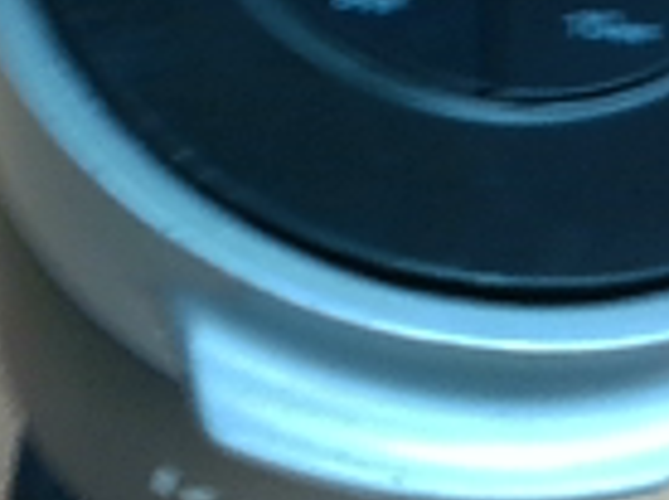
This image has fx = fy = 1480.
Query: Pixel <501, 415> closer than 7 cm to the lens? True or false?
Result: False
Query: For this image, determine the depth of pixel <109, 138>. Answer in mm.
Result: 147 mm
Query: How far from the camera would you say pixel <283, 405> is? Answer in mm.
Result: 151 mm
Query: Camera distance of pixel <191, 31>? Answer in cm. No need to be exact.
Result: 15 cm
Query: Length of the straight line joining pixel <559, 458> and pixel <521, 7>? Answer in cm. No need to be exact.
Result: 5 cm
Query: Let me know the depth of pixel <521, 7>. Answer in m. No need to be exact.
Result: 0.16 m
